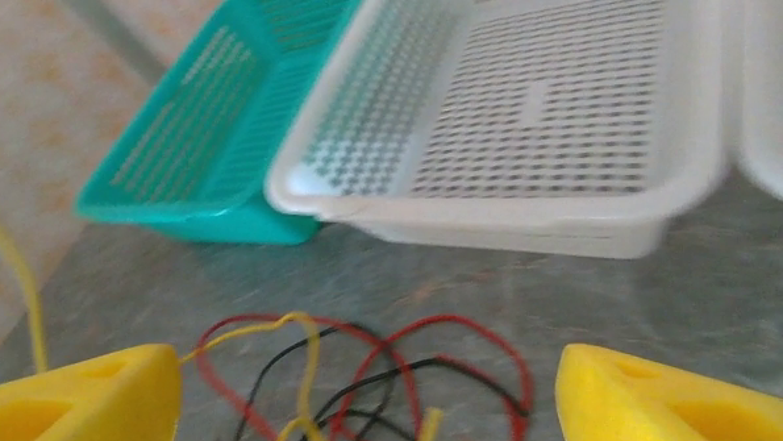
**Question:** What's the horizontal offset of the white basket @ (517, 92) from the tool tip in this view? Give it in cm.
**Answer:** 12.7cm right or so.

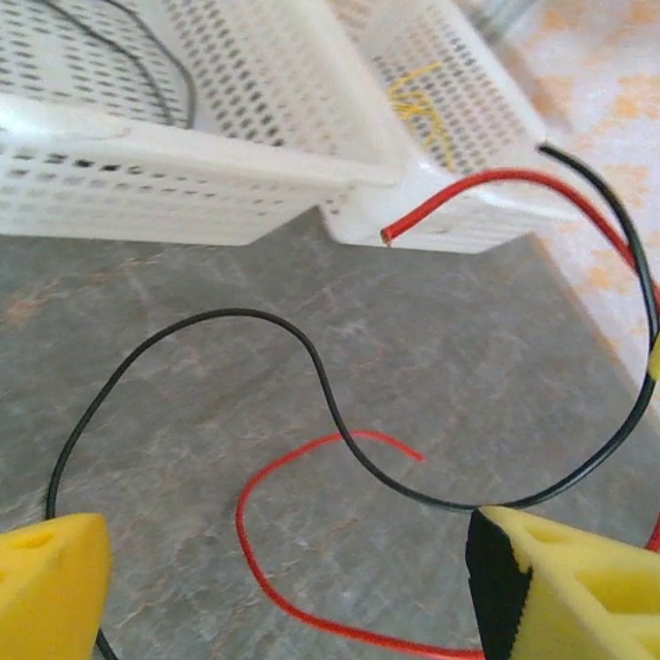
**Question:** What's the horizontal offset of the white basket @ (50, 142) from the tool tip in this view? Give it in cm.
**Answer:** 7.2cm left or so.

